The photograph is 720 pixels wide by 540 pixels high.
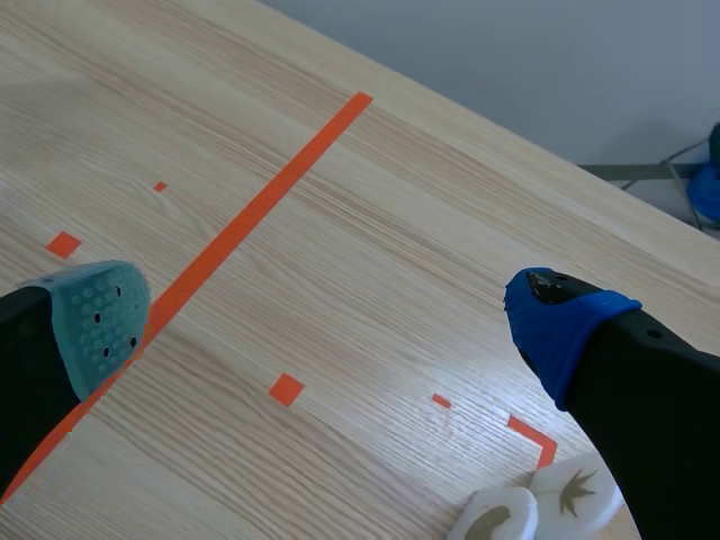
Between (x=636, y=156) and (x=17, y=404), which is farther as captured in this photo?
(x=636, y=156)

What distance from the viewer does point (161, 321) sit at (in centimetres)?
33.5

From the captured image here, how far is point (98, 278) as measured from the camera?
3.53 inches

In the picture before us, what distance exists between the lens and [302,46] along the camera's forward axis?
20.71 inches

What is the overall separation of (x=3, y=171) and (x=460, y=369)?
423 millimetres

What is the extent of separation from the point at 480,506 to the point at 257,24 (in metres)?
0.56

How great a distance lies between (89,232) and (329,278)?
0.20 metres

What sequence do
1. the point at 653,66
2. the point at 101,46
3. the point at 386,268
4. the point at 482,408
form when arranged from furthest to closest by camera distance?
the point at 653,66 > the point at 101,46 > the point at 386,268 > the point at 482,408

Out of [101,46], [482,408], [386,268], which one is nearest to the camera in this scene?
[482,408]

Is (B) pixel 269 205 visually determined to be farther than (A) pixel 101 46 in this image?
No

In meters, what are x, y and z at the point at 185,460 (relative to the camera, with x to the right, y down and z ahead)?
(-0.121, 0.129, 0.292)

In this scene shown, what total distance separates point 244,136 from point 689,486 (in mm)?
443

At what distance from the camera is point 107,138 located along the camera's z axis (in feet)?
1.34

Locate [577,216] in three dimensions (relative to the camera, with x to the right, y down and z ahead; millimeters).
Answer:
(226, -56, 469)

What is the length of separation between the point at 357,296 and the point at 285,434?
0.12m

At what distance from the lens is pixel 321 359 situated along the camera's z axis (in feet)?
1.12

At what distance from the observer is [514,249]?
0.43 meters

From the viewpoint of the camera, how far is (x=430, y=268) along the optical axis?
0.40 meters

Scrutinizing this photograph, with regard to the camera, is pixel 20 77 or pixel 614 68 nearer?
pixel 20 77

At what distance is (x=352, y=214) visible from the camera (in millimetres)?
416

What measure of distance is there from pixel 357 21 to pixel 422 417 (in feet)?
3.00

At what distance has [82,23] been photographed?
18.86 inches

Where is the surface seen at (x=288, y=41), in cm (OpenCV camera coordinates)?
(-9.4, -27.4, 52.6)
